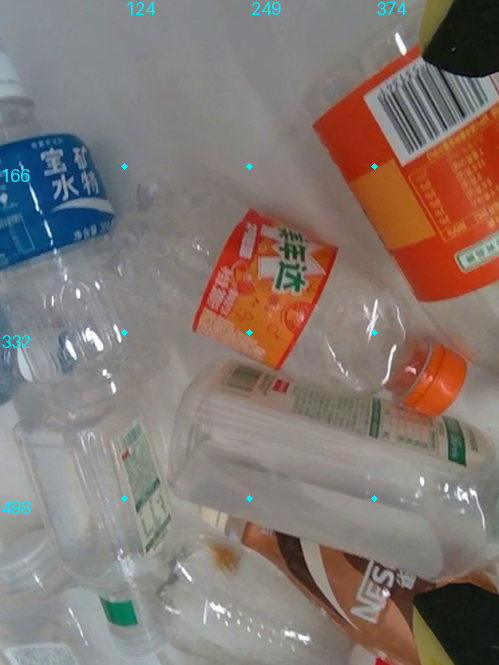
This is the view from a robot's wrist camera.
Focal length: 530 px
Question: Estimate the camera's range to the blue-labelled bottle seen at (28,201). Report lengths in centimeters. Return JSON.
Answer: {"answer_cm": 21.8}

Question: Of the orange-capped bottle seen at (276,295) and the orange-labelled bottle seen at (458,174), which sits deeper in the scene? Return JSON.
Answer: {"answer": "orange-capped bottle"}

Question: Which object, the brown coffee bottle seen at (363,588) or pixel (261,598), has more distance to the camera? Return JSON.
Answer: {"answer": "pixel (261,598)"}

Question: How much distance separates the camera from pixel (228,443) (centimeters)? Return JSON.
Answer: {"answer_cm": 22.1}

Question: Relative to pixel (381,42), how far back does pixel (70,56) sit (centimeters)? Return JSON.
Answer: {"answer_cm": 9.4}

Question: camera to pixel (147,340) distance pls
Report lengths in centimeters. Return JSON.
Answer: {"answer_cm": 25.8}

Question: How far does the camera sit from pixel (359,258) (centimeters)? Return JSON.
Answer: {"answer_cm": 23.7}

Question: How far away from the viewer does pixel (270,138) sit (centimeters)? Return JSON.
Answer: {"answer_cm": 23.3}

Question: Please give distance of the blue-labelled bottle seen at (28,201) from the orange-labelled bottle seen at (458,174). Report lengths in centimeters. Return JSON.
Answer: {"answer_cm": 16.6}

